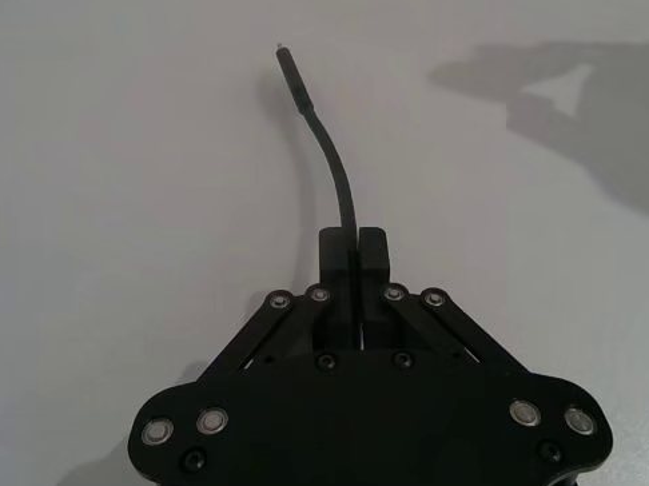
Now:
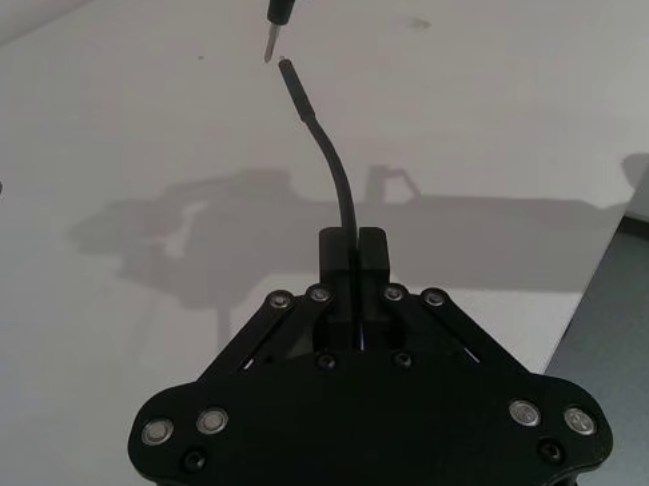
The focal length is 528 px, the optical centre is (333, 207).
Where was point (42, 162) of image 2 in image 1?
[91, 58]
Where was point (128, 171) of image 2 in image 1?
[201, 84]
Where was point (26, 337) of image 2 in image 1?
[45, 296]
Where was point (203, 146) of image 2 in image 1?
[302, 61]
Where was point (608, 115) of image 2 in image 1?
out of view
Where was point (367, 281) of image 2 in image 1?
on the gripper
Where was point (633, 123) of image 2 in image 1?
out of view
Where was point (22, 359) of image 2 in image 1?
[36, 329]
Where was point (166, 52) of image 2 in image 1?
out of view
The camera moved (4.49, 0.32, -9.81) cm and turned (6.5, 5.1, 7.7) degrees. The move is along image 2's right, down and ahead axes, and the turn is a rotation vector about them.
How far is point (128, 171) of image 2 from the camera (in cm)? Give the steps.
In image 1: (201, 84)
Lens distortion: small
With the camera's turn undone = (201, 84) rotated by (-6.5, -5.1, -7.7) degrees = (141, 165)
Parallax in x = 141 - 128 = 13 px
Pixels from centre = 141 - 333 = -192 px
Depth = (focal length * move right - pixels from centre * move ahead) / parallax = (528 * 4.49 - (-192) * (-9.81)) / 13 = (2370.72 - 1883.52) / 13 = 487.2 / 13 = 37.5 cm
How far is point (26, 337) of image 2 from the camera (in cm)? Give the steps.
In image 1: (45, 296)
Lens distortion: small
With the camera's turn undone = (45, 296) rotated by (-6.5, -5.1, -7.7) degrees = (-9, 411)
Parallax in y = 411 - 337 = 74 px
Pixels from centre = 411 - 207 = 204 px
Depth = (focal length * move down - pixels from centre * move ahead) / parallax = (528 * 0.32 - 204 * (-9.81)) / 74 = (168.96 - (-2001.24)) / 74 = 2170.2 / 74 = 29.3 cm
